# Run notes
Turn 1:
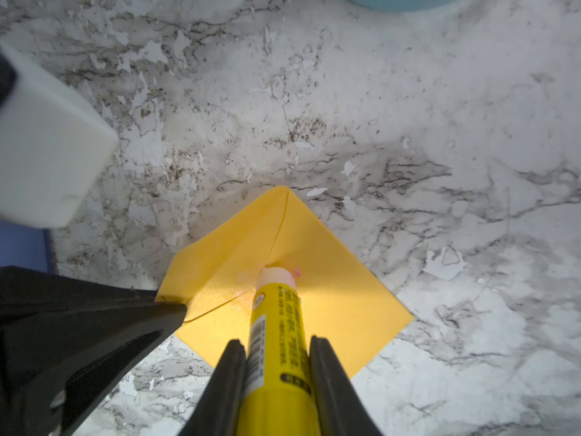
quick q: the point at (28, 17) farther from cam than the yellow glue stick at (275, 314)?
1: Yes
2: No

1

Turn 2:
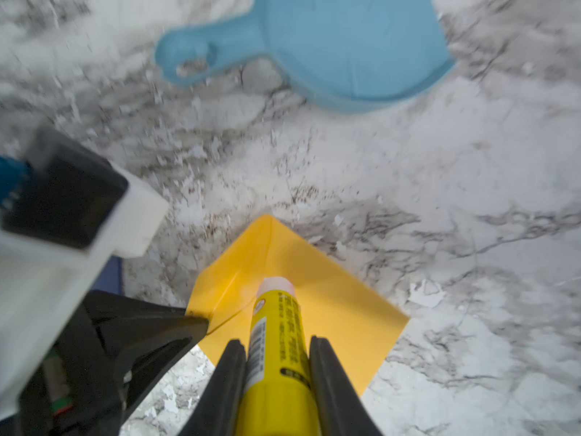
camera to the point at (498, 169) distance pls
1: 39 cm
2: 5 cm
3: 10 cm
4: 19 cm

4

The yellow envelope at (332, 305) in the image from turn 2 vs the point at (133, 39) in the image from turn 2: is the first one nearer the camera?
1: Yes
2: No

1

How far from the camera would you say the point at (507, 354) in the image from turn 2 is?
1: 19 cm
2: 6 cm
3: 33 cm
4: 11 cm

1

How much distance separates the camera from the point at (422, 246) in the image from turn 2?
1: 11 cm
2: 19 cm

2

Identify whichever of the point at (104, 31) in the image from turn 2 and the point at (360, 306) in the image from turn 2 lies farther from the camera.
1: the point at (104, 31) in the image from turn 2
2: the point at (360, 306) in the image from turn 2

1

